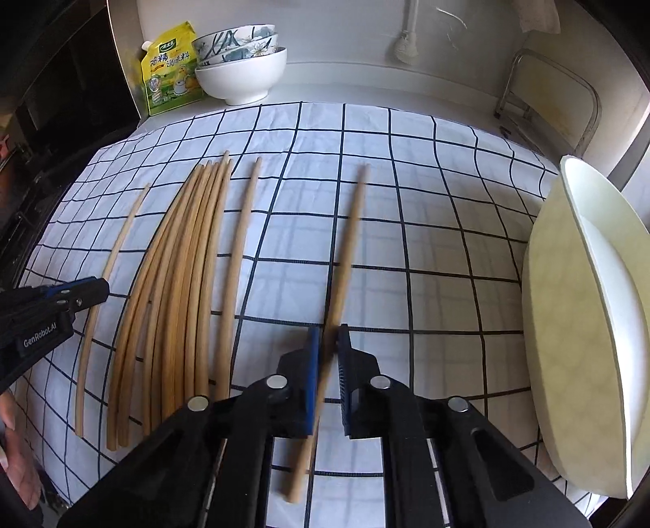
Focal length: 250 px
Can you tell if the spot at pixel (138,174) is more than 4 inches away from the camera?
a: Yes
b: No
a
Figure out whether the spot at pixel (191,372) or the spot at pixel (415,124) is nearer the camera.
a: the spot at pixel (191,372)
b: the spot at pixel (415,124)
a
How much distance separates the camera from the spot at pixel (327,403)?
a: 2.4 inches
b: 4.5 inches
b
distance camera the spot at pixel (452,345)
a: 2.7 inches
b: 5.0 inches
b
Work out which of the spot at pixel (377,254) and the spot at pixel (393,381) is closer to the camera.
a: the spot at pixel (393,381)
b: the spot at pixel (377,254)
a
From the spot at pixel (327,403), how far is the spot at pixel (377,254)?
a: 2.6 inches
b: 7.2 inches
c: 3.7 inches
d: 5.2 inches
c
